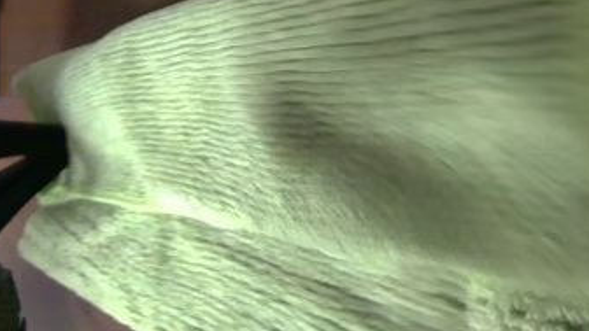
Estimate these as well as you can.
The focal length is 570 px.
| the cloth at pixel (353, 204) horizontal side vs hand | right |
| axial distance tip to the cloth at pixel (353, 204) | 20 millimeters |
